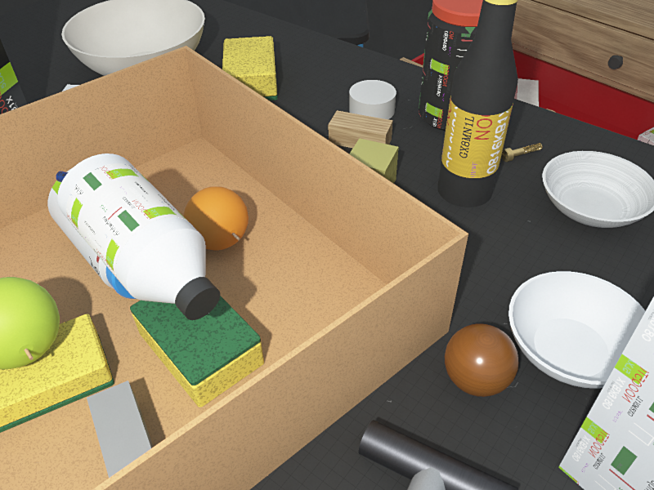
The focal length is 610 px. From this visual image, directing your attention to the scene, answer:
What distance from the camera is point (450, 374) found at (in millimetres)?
476

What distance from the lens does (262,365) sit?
1.684 ft

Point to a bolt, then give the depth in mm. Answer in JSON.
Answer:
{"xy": [512, 153], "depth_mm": 700}

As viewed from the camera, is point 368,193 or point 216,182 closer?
point 368,193

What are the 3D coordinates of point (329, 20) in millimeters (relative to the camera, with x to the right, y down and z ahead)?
(7, -565, 1537)

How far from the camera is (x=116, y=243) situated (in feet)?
1.444

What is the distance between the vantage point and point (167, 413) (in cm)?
48.3

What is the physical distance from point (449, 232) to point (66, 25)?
0.651 meters

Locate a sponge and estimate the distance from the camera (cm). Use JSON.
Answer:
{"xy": [200, 346], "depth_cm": 48.2}

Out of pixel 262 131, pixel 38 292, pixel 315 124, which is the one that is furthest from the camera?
pixel 315 124

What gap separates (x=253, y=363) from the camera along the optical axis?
1.641 ft

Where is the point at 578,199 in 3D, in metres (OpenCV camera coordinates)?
(0.270, -0.049, 0.655)

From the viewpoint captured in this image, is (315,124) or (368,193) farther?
(315,124)

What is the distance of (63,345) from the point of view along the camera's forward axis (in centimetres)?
49.5

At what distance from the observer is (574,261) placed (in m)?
0.596

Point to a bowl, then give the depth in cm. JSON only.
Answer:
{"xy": [598, 189], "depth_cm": 66.7}

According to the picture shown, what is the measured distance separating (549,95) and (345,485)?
1210 millimetres

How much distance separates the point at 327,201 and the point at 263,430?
0.815ft

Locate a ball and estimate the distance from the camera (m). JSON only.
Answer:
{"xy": [481, 360], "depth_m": 0.456}

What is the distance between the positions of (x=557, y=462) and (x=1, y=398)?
419 millimetres

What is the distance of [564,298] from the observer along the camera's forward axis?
543 mm
